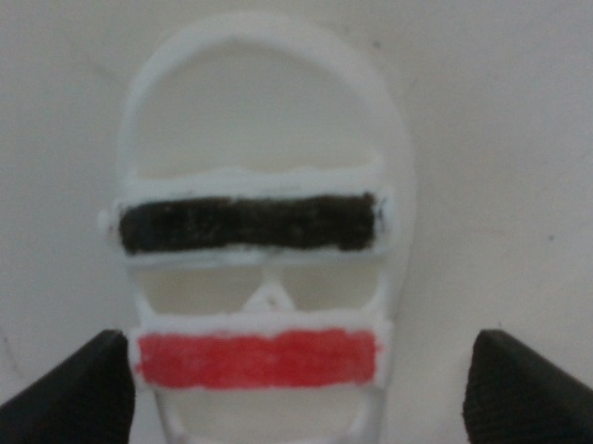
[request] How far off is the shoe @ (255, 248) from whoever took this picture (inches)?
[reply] 3.3 in
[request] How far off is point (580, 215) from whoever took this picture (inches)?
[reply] 4.4 in
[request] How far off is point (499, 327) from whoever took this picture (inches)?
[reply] 4.9 in
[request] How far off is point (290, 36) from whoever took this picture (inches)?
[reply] 3.8 in
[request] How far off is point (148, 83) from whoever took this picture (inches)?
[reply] 4.0 in
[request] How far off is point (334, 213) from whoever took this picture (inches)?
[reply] 3.2 in
